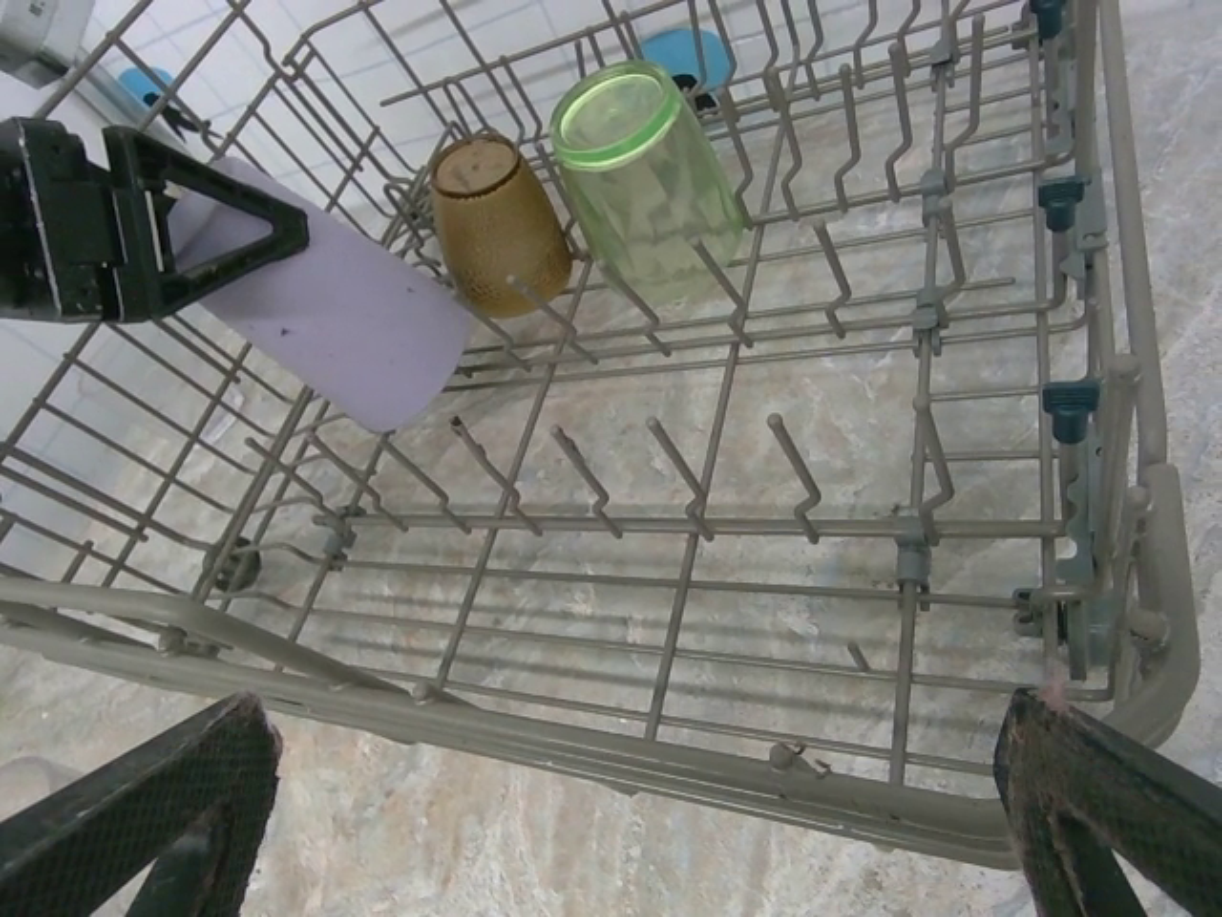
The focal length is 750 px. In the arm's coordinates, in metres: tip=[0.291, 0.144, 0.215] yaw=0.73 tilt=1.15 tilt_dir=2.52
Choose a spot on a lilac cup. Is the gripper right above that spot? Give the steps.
Lilac cup: at (346, 314)
Where the gripper would land: (903, 910)
Offset right in the image ≈ -0.173 m
Offset up in the image ≈ 0.228 m
Image right, in the arm's axes = (cos(yaw), sin(yaw)) = (cos(0.73), sin(0.73)) = (0.745, 0.667)
Image up, in the arm's axes = (-sin(yaw), cos(yaw)) = (-0.667, 0.745)
Move = offset right · image right + offset up · image up = -0.173 · (0.745, 0.667) + 0.228 · (-0.667, 0.745) = (-0.281, 0.054) m
Goal = tip + move = (0.291, 0.144) + (-0.281, 0.054) = (0.010, 0.198) m
Length of the move = √((-0.281)² + 0.054²) = 0.286 m
Lined up (within 0.02 m)? 0.286 ≥ 0.02, so no
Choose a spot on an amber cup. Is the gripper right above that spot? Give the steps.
Amber cup: at (497, 218)
Where the gripper would land: (903, 910)
Offset right in the image ≈ -0.121 m
Offset up in the image ≈ 0.304 m
Image right, in the arm's axes = (cos(yaw), sin(yaw)) = (cos(0.73), sin(0.73)) = (0.745, 0.667)
Image up, in the arm's axes = (-sin(yaw), cos(yaw)) = (-0.667, 0.745)
Move = offset right · image right + offset up · image up = -0.121 · (0.745, 0.667) + 0.304 · (-0.667, 0.745) = (-0.293, 0.146) m
Goal = tip + move = (0.291, 0.144) + (-0.293, 0.146) = (-0.002, 0.290) m
Length of the move = √((-0.293)² + 0.146²) = 0.327 m
Lined up (within 0.02 m)? 0.327 ≥ 0.02, so no
